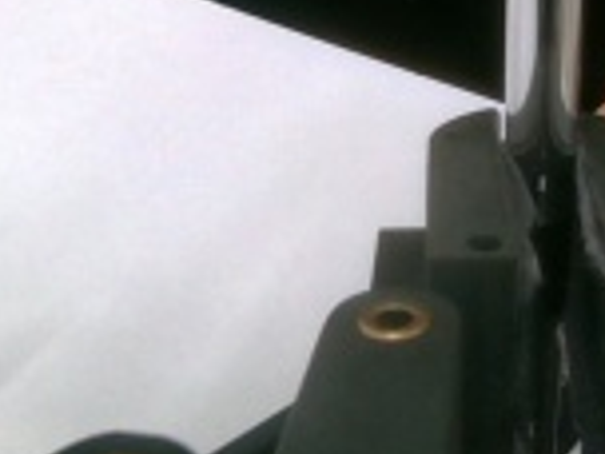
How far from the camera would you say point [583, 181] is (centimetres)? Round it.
It's 9 cm away.
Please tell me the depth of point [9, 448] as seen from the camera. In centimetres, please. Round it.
26 cm.
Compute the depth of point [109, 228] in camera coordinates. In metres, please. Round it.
Somewhere near 0.34 m.
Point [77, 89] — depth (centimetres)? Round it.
The depth is 42 cm.
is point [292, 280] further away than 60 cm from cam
No.
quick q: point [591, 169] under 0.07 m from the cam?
No.
